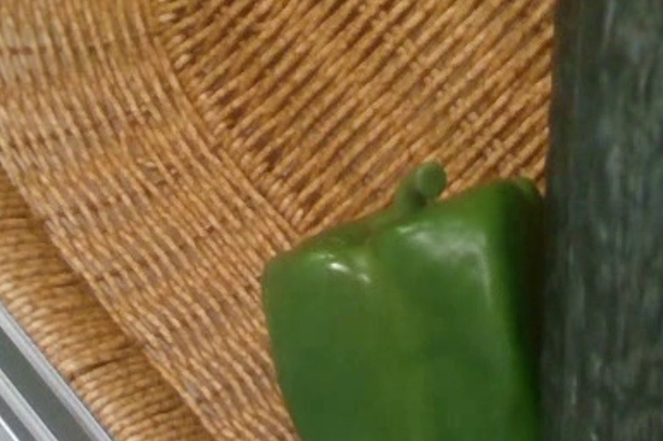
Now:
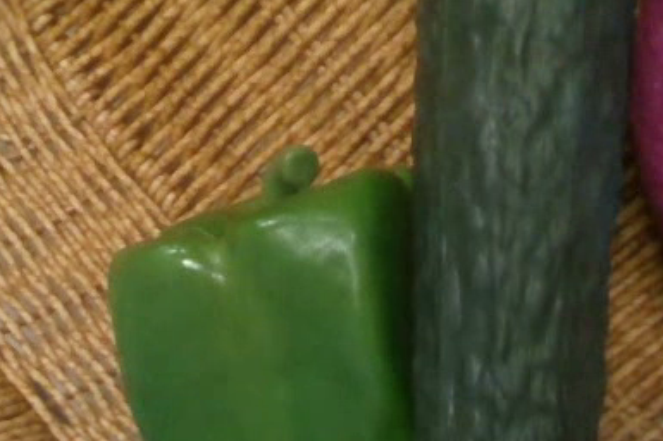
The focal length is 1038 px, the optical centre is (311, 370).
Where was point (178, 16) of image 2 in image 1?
[307, 51]
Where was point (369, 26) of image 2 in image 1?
[483, 54]
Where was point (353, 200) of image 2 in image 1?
[483, 208]
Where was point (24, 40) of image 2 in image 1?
[167, 77]
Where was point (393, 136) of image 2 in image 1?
[506, 152]
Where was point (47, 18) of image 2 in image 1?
[187, 57]
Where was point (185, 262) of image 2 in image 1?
[333, 265]
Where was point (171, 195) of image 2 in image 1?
[300, 211]
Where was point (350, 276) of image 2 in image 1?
[482, 274]
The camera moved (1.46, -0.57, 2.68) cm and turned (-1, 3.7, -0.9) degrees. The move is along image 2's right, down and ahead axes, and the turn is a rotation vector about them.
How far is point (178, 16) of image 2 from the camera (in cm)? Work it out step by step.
Match in image 1: (307, 51)
Lens distortion: small
Without the rotation = (307, 51) rotated by (1, -3.7, 0.9) degrees = (245, 30)
Parallax in x = 245 - 178 = 67 px
Pixels from centre = 245 - 311 = -66 px
Depth = (focal length * move right - pixels from centre * move ahead) / parallax = (1038 * 1.46 - (-66) * 2.68) / 67 = (1515.48 - (-176.88)) / 67 = 1692.36 / 67 = 25.3 cm
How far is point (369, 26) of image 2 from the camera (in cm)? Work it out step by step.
Match in image 1: (483, 54)
Lens distortion: small
Without the rotation = (483, 54) rotated by (1, -3.7, 0.9) degrees = (421, 39)
Parallax in x = 421 - 369 = 52 px
Pixels from centre = 421 - 311 = 110 px
Depth = (focal length * move right - pixels from centre * move ahead) / parallax = (1038 * 1.46 - 110 * 2.68) / 52 = (1515.48 - 294.8) / 52 = 1220.68 / 52 = 23.5 cm
